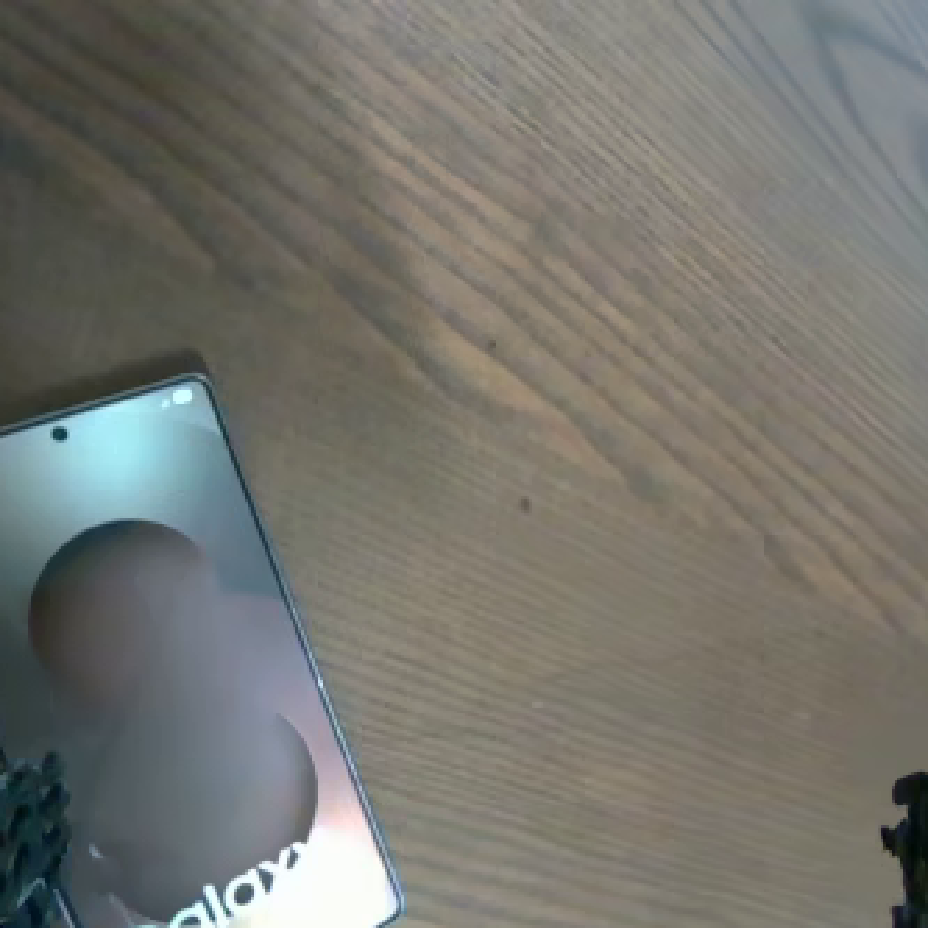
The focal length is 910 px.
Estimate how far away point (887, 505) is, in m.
0.430
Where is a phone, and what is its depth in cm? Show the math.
Pixel: (71, 519)
Opposite edges: (6, 760), (308, 646)
Size in the image = sqrt((308 - 6)^2 + (760 - 646)^2) = 323 px
True size: about 7.5 cm
Depth = focal length * true size / size in the image = 910 * 7.5 / 323 = 21.1 cm
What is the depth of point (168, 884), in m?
0.222
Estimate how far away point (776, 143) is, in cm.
39.2
